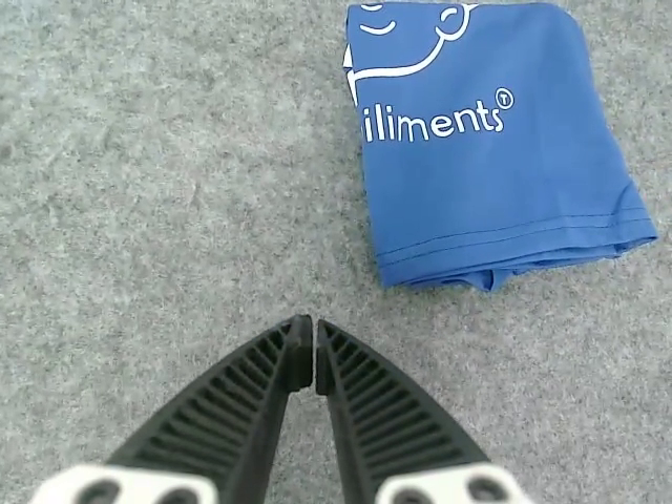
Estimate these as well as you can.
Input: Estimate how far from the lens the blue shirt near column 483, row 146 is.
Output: Approx. 25.8 centimetres.
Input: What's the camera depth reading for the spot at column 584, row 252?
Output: Approx. 24.9 centimetres.
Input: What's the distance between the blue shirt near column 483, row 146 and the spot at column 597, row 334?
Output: Approx. 12.6 centimetres.
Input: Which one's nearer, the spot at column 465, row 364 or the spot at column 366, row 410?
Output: The spot at column 366, row 410.
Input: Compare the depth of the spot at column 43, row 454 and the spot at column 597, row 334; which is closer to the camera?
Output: The spot at column 43, row 454.
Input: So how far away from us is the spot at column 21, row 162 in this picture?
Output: Approx. 24.0 centimetres.
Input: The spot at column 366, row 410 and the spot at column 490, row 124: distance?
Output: Approx. 21.1 centimetres.
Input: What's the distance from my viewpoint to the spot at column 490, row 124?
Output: Approx. 26.4 centimetres.
